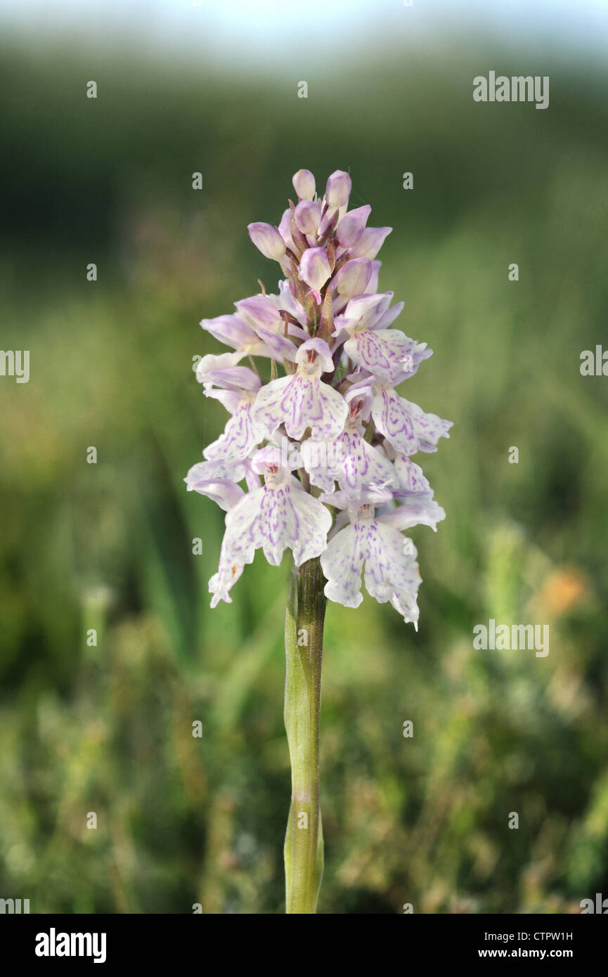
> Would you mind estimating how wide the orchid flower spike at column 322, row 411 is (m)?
0.030 m
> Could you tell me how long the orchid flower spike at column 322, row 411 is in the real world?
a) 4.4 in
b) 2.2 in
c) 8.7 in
b) 2.2 in
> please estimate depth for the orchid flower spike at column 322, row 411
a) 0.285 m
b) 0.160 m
b) 0.160 m
